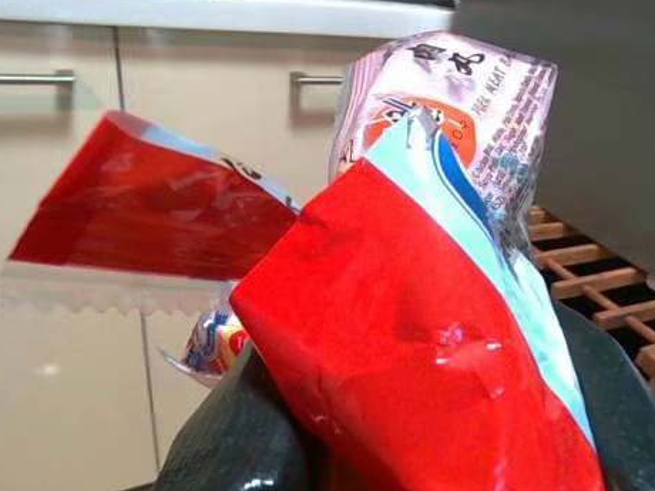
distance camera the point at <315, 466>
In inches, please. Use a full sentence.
The point at <315, 466> sits 2.5 in from the camera.
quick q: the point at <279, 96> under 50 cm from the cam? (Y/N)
N.
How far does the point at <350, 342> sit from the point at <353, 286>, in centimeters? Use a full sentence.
The point at <353, 286> and the point at <350, 342> are 0.6 cm apart.
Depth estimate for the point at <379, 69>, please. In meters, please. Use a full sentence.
From the lens, the point at <379, 69> is about 0.098 m away.
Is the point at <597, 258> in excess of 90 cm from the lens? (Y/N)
N.
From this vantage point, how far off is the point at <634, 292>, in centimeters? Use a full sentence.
From the viewpoint of this photo, the point at <634, 292> is 46.4 cm away.
